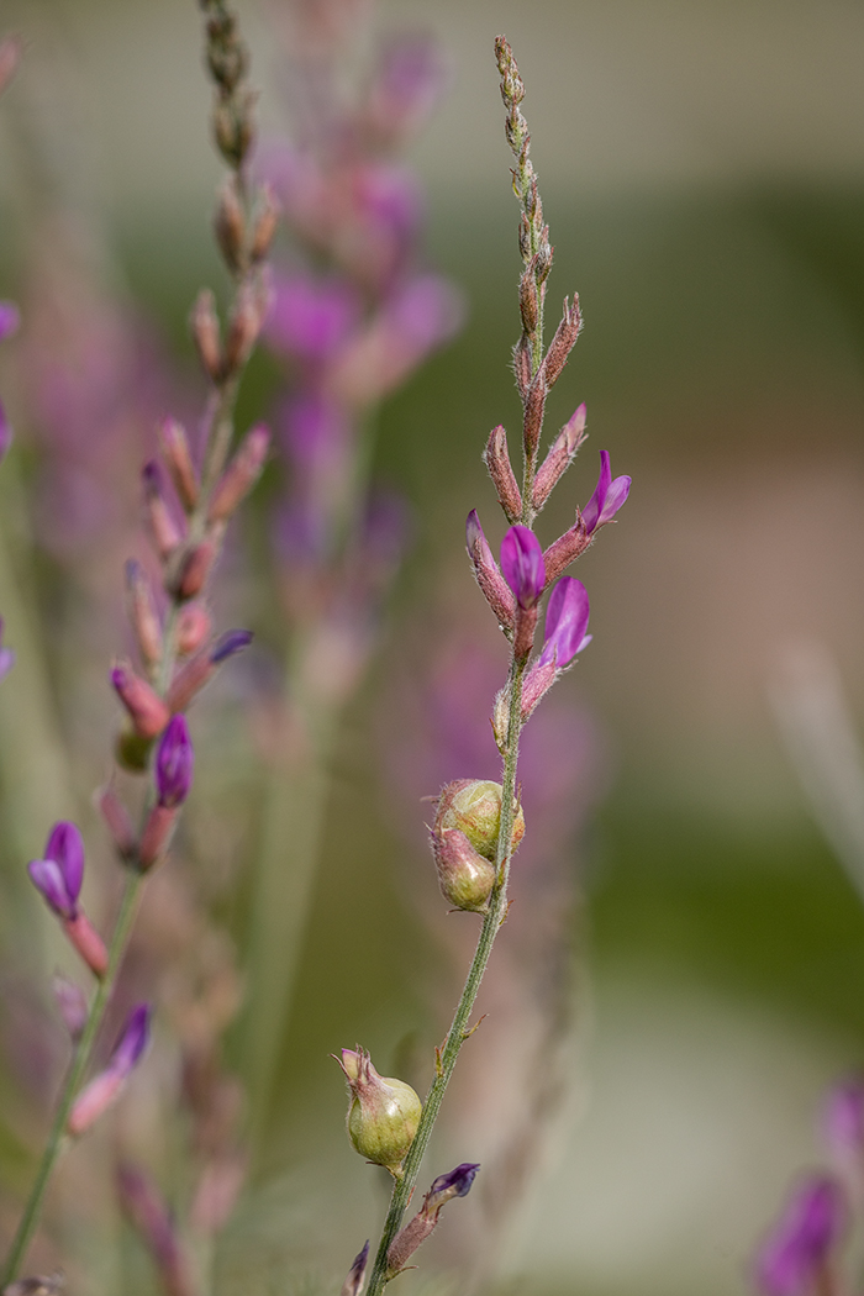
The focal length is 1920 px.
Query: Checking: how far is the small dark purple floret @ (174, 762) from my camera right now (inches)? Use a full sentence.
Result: The picture puts the small dark purple floret @ (174, 762) at a depth of 7.3 inches.
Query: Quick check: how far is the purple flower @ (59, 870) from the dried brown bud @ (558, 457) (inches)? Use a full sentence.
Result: distance from the purple flower @ (59, 870) to the dried brown bud @ (558, 457) is roughly 2.5 inches
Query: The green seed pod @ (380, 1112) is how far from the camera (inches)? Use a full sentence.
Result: The distance between the camera and the green seed pod @ (380, 1112) comes out to 6.4 inches.
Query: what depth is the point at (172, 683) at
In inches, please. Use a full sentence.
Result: The distance between the camera and the point at (172, 683) comes out to 7.8 inches.
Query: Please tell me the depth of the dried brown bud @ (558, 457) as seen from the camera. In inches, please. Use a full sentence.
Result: From the lens, the dried brown bud @ (558, 457) is about 6.7 inches away.
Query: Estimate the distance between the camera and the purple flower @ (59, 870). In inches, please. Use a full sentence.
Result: From the look of it, the purple flower @ (59, 870) is 7.4 inches from the camera.
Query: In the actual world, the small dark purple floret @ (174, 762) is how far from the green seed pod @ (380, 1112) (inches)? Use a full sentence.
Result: Taking depth into account, the small dark purple floret @ (174, 762) and the green seed pod @ (380, 1112) are 1.6 inches apart.
